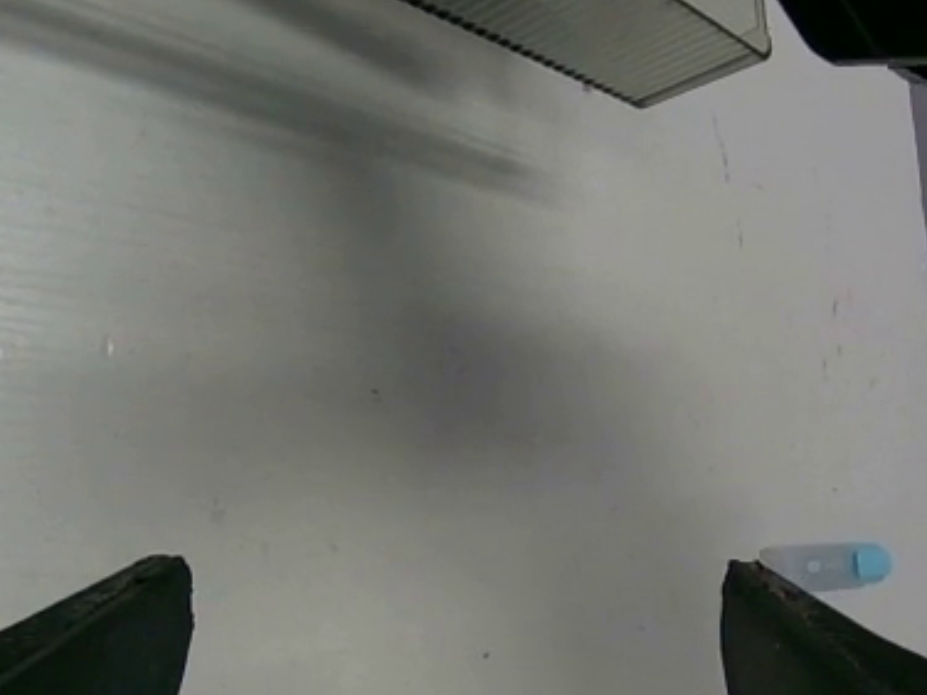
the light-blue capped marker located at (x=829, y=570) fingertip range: 40.2 centimeters
